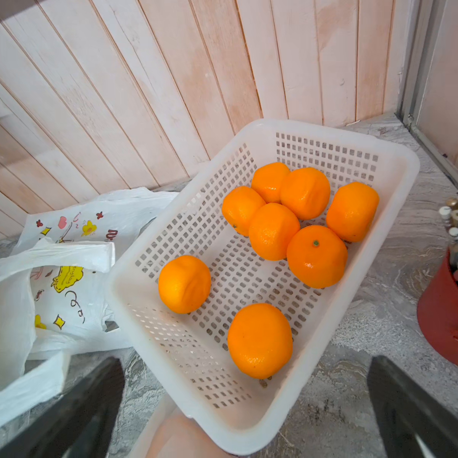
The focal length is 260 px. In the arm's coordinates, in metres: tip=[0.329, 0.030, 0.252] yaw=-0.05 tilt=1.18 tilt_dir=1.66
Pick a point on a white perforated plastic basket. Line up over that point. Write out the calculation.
White perforated plastic basket: at (406, 161)
Going straight down, the gripper lands at: (317, 426)
Offset right in the image ≈ 0.149 m
Offset up in the image ≈ 0.224 m
Image right, in the arm's axes = (cos(yaw), sin(yaw)) = (cos(-0.05), sin(-0.05)) = (0.999, -0.050)
Image up, in the arm's axes = (-sin(yaw), cos(yaw)) = (0.050, 0.999)
Move = offset right * image right + offset up * image up = 0.149 * (0.999, -0.050) + 0.224 * (0.050, 0.999) = (0.160, 0.216) m
Target = tip + move = (0.329, 0.030) + (0.160, 0.216) = (0.489, 0.246) m
Distance to move = sqrt(0.160^2 + 0.216^2) = 0.269 m
Already lined up (within 0.02 m)? 0.269 >= 0.02, so no
